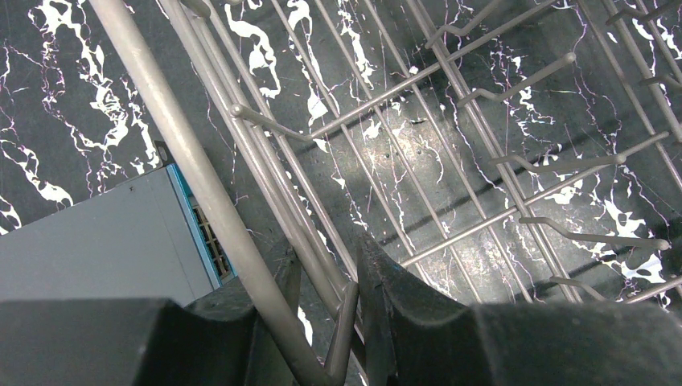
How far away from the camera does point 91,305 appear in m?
0.033

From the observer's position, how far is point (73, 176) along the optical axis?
0.988 feet

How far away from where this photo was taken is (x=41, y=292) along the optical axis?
0.261 m

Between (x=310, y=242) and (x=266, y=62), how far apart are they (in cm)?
20.2

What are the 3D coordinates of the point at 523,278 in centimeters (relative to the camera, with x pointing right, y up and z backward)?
(14.6, -6.4, -26.6)

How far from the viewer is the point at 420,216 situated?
0.272 metres

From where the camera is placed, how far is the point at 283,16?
0.892 feet

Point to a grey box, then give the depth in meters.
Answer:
[96,241], 0.254 meters

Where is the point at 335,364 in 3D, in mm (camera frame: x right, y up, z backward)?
(0, -44, -90)

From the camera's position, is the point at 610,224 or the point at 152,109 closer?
the point at 152,109

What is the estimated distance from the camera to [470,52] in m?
0.261

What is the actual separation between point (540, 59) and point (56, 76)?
39.6 cm

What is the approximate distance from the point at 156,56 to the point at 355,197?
0.203m

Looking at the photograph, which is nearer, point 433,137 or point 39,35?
point 433,137

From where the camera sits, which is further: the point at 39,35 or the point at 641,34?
the point at 39,35

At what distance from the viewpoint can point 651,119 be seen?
0.250 meters

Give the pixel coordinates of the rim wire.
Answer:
[201, 185]

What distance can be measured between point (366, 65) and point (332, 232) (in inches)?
5.18

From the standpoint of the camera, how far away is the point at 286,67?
0.276 metres
